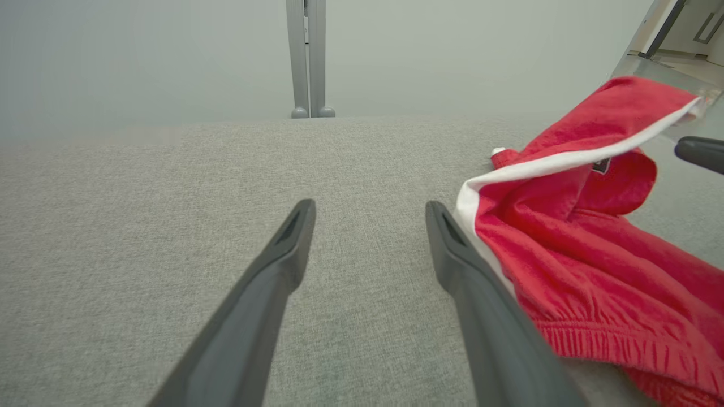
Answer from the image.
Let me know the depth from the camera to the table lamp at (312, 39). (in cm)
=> No table lamp in view.
